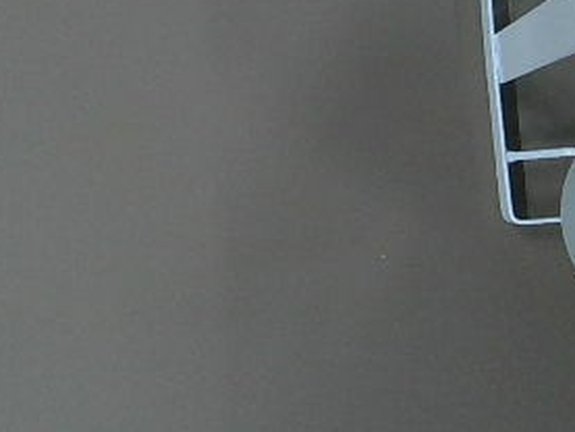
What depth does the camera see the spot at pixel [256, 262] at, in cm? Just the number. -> 40.2
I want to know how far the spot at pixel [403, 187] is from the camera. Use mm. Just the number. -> 402
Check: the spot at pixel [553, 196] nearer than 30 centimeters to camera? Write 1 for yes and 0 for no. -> 0
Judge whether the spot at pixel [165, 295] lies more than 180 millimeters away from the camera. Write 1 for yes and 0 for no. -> 1
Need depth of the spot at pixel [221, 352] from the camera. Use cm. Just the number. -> 40.2
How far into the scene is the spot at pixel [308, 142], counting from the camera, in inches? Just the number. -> 15.8
